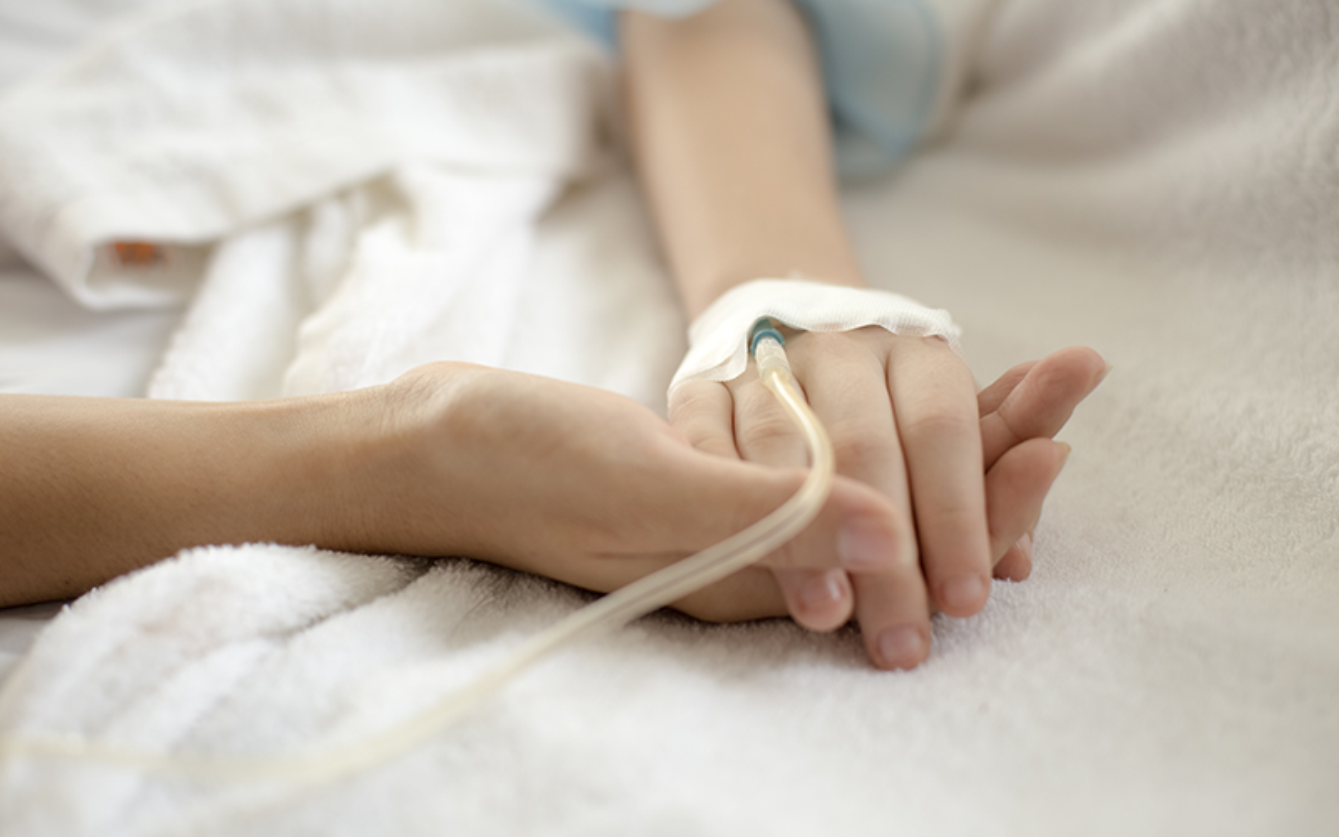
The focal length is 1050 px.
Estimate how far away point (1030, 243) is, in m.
0.375
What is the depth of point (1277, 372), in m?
0.285
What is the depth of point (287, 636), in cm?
22.7
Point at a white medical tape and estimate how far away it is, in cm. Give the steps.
Pixel: (797, 313)
Edge pixels: (690, 337), (944, 310)
Apparent size = √((944 − 690)² + (337 − 310)²) = 255 px
Real size ≈ 6.8 cm
Depth = focal length × real size ÷ apparent size = 1050 × 6.8 ÷ 255 = 28.0 cm
